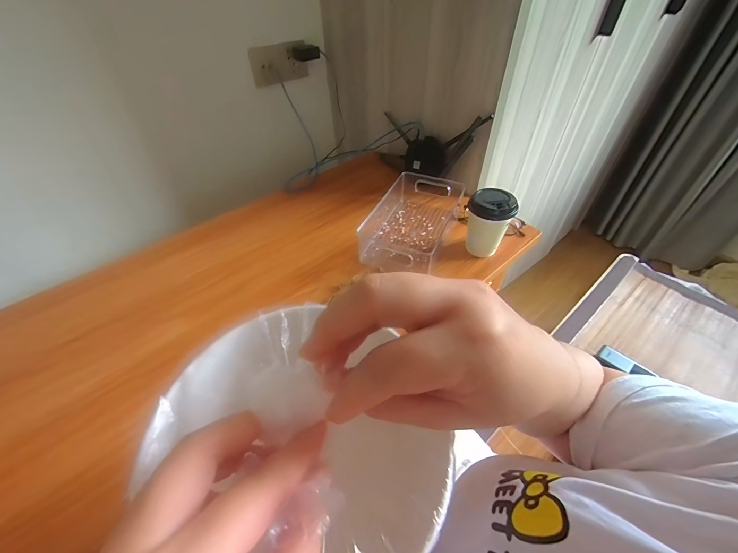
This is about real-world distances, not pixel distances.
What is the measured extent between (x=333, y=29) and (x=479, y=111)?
504 mm

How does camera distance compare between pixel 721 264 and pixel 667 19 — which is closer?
pixel 667 19

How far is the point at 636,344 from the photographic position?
95.3cm

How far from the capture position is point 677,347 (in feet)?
2.955

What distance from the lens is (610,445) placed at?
249 mm

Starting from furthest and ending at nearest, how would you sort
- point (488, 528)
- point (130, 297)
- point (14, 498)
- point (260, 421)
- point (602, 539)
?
point (130, 297), point (14, 498), point (488, 528), point (602, 539), point (260, 421)

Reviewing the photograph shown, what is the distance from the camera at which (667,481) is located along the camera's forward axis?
0.201 m

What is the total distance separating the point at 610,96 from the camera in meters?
1.017

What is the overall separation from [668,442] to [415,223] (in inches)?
22.36

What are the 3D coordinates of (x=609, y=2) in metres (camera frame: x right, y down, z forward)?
(0.545, -0.620, 0.725)

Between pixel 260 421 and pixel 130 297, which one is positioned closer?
pixel 260 421

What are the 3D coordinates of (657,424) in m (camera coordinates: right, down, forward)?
(0.207, 0.107, 0.230)

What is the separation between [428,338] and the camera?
0.416 ft

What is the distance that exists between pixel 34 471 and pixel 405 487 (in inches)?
21.27

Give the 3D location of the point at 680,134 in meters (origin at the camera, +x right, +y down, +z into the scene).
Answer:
(1.406, -0.644, 1.445)

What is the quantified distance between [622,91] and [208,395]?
1453 mm

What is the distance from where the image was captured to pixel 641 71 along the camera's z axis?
1.083 meters

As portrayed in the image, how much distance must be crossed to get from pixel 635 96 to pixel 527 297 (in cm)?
102.8

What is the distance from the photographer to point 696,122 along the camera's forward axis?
1.390m

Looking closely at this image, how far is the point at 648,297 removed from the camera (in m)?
0.941

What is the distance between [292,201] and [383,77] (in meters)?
0.403

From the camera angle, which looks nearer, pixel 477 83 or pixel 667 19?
pixel 477 83

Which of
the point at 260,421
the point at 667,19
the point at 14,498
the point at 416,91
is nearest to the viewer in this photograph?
the point at 260,421
